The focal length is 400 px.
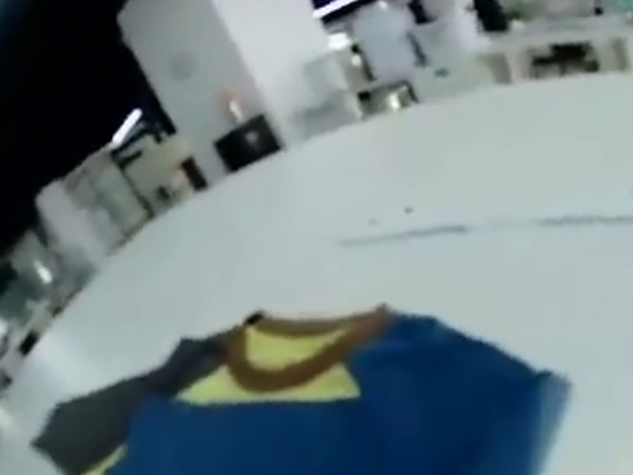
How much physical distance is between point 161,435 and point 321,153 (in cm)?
70.6

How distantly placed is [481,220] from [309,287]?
0.500ft

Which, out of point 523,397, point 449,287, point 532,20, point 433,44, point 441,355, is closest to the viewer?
point 523,397

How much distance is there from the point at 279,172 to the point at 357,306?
678 millimetres

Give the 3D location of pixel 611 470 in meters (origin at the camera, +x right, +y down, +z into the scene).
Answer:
(0.105, 0.079, 0.096)

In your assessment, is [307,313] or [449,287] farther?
[307,313]

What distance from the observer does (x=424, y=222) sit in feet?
1.106

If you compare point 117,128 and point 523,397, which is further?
point 117,128

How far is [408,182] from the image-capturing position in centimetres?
44.8

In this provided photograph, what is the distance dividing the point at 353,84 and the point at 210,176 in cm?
138.6

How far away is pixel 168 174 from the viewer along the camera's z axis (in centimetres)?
555.8

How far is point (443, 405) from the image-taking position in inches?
6.35

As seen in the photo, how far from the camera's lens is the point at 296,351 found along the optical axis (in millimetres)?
256

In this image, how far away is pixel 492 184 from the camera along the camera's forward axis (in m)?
0.346

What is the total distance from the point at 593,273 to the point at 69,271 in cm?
620.0

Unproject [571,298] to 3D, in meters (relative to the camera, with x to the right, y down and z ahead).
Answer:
(0.135, 0.027, 0.182)

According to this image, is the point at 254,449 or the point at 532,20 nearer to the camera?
the point at 254,449

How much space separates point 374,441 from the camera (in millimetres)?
164

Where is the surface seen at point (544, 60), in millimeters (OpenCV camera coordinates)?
(2369, -2241, 3778)

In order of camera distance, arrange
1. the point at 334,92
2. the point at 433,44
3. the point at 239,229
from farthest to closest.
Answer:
the point at 334,92
the point at 433,44
the point at 239,229

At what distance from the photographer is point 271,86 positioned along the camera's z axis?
2.679m

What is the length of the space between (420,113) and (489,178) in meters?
0.488

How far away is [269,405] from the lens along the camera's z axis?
8.88 inches
